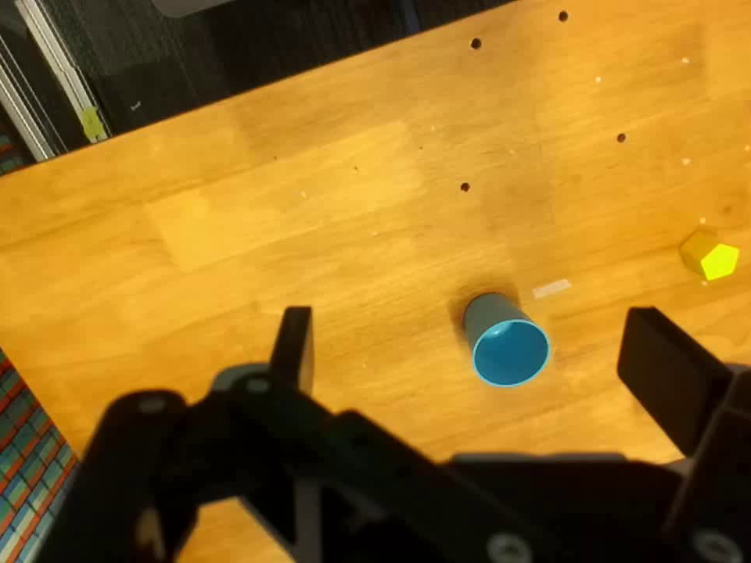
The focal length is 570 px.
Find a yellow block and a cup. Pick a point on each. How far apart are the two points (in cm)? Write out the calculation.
Yellow block: pixel (717, 260), depth ≈ 62.1 cm
Cup: pixel (510, 353), depth ≈ 64.2 cm
Gap across the image ≈ 24.2 cm
Depth gap = 64.2 − 62.1 = 2.1 cm
Straight-line distance = √(gap across the image² + depth gap²) = √(24.2² + 2.1²) = 24.3 cm
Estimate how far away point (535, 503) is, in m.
0.085
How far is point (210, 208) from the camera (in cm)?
57.7
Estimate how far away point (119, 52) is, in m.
1.165
